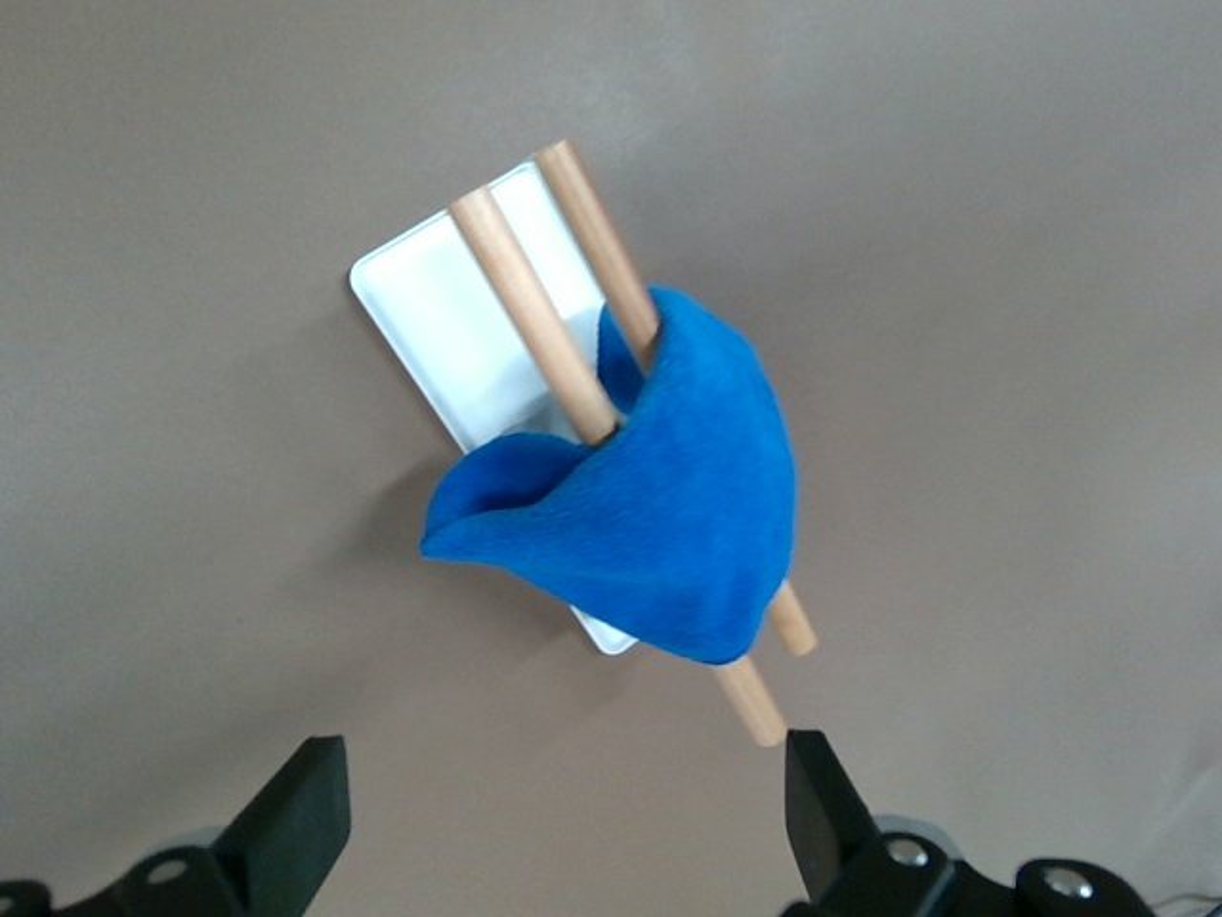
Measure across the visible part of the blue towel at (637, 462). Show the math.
Actual size ≈ 12.5 cm
Endpoints: (580, 608), (700, 306)
Size in the image = √((700 - 580)² + (608 - 306)²) = 325 px
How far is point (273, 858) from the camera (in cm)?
11.9
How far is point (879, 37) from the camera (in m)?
0.41
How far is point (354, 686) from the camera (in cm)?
36.4
